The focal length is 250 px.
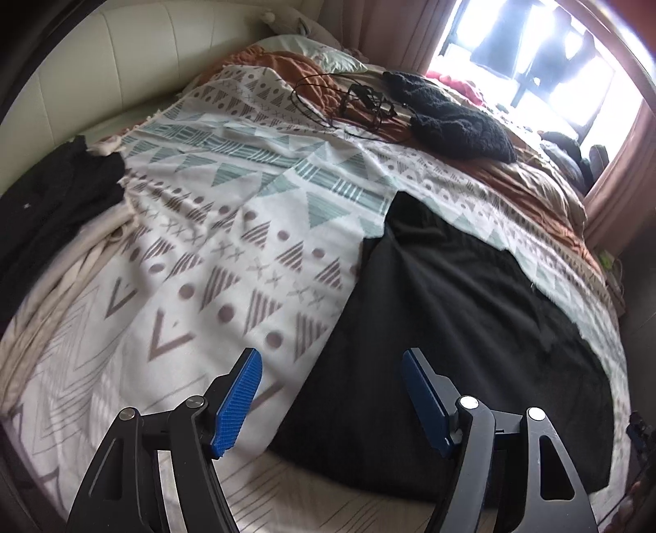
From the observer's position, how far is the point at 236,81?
0.443 metres

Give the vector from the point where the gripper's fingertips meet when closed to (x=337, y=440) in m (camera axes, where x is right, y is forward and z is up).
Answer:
(0.005, 0.008, -0.064)

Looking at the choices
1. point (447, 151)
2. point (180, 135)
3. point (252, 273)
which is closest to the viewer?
point (252, 273)

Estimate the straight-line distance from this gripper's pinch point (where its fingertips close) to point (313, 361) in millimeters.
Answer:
68

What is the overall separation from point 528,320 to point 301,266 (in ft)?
1.005

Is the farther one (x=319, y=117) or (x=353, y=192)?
(x=319, y=117)

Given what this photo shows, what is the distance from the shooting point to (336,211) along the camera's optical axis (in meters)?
0.329

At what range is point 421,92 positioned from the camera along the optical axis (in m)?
0.672

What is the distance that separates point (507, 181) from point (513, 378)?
0.666 m

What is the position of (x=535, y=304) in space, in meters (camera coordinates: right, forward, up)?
(0.317, 0.291, -0.031)

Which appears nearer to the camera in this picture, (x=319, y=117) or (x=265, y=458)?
(x=265, y=458)

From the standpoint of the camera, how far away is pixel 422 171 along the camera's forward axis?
0.488 metres

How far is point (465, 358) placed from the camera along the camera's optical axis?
0.192 meters

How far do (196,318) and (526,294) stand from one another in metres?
0.404

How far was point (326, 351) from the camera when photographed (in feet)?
0.576

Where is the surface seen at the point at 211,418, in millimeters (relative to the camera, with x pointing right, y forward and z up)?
(-37, 65, -42)

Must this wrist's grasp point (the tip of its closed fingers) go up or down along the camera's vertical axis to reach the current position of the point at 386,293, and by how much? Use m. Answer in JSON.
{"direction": "up", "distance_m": 0.027}

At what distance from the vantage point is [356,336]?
174 mm

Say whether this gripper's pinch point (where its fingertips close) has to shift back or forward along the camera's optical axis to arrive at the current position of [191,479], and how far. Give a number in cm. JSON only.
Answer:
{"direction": "back", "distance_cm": 9.0}

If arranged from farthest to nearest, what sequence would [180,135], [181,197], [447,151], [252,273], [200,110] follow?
[447,151] > [200,110] > [180,135] > [181,197] > [252,273]

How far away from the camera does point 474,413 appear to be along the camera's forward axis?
0.062 m

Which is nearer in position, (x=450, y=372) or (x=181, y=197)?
(x=450, y=372)

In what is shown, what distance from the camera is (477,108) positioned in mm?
959

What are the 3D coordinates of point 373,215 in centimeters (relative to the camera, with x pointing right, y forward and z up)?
(6.4, 35.1, 10.0)

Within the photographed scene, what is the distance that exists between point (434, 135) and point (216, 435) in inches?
28.93

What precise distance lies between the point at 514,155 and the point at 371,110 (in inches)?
23.17

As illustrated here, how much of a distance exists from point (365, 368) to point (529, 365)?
0.232 m
